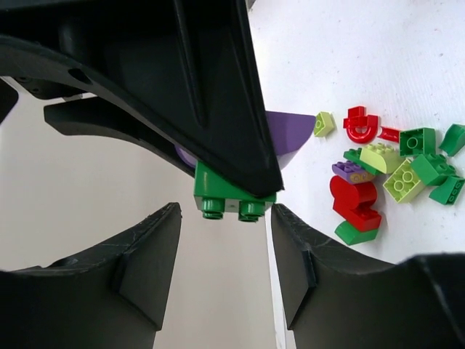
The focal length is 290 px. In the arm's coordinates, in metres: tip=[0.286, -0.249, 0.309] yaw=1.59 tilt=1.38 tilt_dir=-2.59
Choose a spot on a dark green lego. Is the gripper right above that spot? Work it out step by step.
Dark green lego: at (216, 196)
Going straight down, the gripper lands: right of the image
Offset right in the image: about 0.041 m (measured in the arm's xy plane; from this camera angle, the point appears left of the landing spot)
Offset up in the image: about 0.004 m
Image right, in the arm's axes = (cos(yaw), sin(yaw)) = (cos(1.59), sin(1.59)) = (-0.019, 1.000)
Image up, in the arm's axes = (-sin(yaw), cos(yaw)) = (-1.000, -0.019)
Move = offset right * image right + offset up * image up = 0.041 * (-0.019, 1.000) + 0.004 * (-1.000, -0.019) = (-0.005, 0.041) m
Target = tip + move = (0.286, -0.249) + (-0.005, 0.041) = (0.281, -0.208) m
Distance to move = sqrt((-0.005)^2 + 0.041^2) = 0.041 m
Lined up (within 0.02 m)? 0.041 >= 0.02, so no
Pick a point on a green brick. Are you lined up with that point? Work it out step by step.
Green brick: at (346, 230)
Going straight down, the gripper lands: right of the image
Offset right in the image: about -0.182 m
Offset up in the image: about -0.029 m
Image right, in the arm's axes = (cos(yaw), sin(yaw)) = (cos(1.59), sin(1.59)) = (-0.019, 1.000)
Image up, in the arm's axes = (-sin(yaw), cos(yaw)) = (-1.000, -0.019)
Move = offset right * image right + offset up * image up = -0.182 * (-0.019, 1.000) + (-0.029) * (-1.000, -0.019) = (0.032, -0.181) m
Target = tip + move = (0.286, -0.249) + (0.032, -0.181) = (0.318, -0.430) m
Distance to move = sqrt(0.032^2 + (-0.181)^2) = 0.184 m
Lined up (within 0.02 m)? 0.184 >= 0.02, so no
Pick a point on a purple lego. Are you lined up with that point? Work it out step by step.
Purple lego: at (347, 170)
Going straight down, the gripper lands: right of the image
Offset right in the image: about -0.153 m
Offset up in the image: about 0.053 m
Image right, in the arm's axes = (cos(yaw), sin(yaw)) = (cos(1.59), sin(1.59)) = (-0.019, 1.000)
Image up, in the arm's axes = (-sin(yaw), cos(yaw)) = (-1.000, -0.019)
Move = offset right * image right + offset up * image up = -0.153 * (-0.019, 1.000) + 0.053 * (-1.000, -0.019) = (-0.050, -0.154) m
Target = tip + move = (0.286, -0.249) + (-0.050, -0.154) = (0.236, -0.403) m
Distance to move = sqrt((-0.050)^2 + (-0.154)^2) = 0.162 m
Lined up (within 0.02 m)? 0.162 >= 0.02, so no
